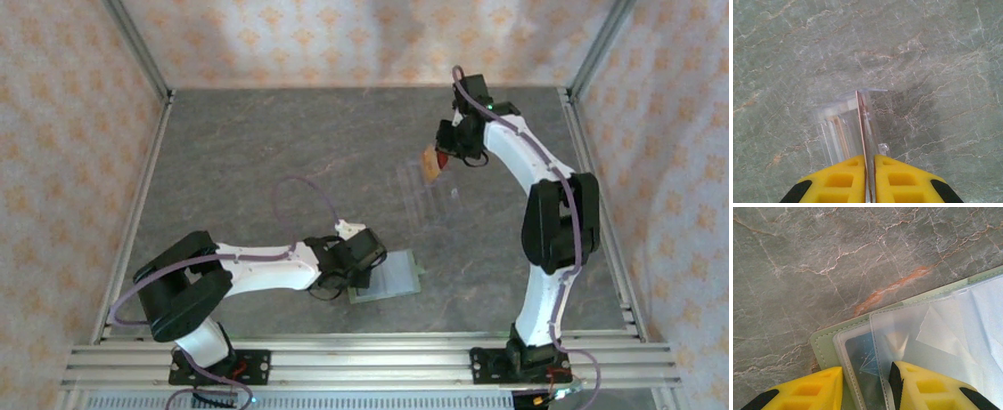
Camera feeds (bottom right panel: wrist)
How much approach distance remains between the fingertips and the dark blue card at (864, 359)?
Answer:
around 0.5cm
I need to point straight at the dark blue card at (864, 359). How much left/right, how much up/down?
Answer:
left: 0.2cm, up: 0.3cm
